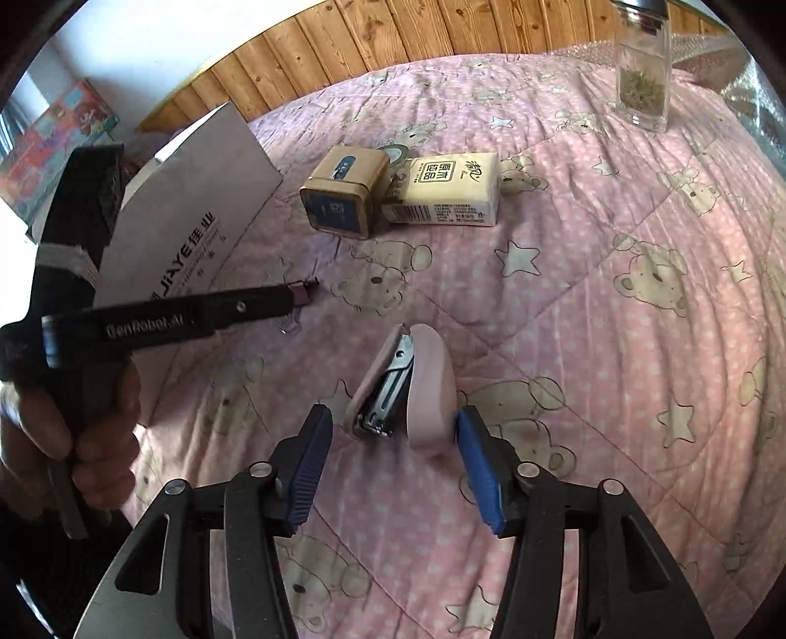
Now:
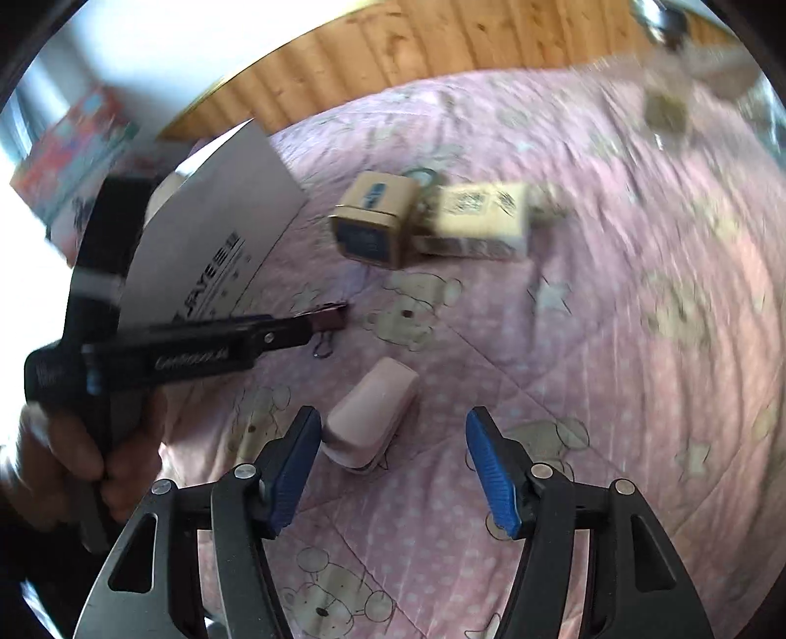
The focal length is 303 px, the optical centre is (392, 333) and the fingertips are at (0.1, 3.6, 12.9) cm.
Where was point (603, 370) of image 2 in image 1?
[575, 329]
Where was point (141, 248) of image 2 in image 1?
[118, 229]
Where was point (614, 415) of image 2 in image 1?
[589, 374]
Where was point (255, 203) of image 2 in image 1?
[230, 183]
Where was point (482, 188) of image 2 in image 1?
[451, 158]
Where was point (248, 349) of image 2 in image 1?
[208, 312]
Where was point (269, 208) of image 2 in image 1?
[244, 187]
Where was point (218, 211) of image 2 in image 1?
[194, 191]
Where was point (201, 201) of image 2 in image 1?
[178, 182]
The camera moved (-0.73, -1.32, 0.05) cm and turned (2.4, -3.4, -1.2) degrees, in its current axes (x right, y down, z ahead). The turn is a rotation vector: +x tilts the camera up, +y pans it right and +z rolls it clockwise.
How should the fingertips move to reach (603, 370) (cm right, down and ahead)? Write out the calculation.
Same point in image 1: (575, 329)
Lens distortion: too large to triangulate
Depth ≈ 12.4 cm
Right of the camera ≈ 10.5 cm
Down from the camera ≈ 1.9 cm
Offset = (right, down, depth) - fingertips = (10.5, 1.9, 12.4) - (0.1, 3.6, 12.9) = (10.4, -1.7, -0.5) cm
Between the fingers? no
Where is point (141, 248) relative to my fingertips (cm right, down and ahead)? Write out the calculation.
Same point in image 1: (118, 229)
Lens distortion: too large to triangulate
Depth ≈ 16.3 cm
Right of the camera ≈ -19.1 cm
Down from the camera ≈ -6.4 cm
Offset = (right, down, depth) - fingertips = (-19.1, -6.4, 16.3) - (0.1, 3.6, 12.9) = (-19.2, -10.0, 3.4) cm
Between the fingers? no
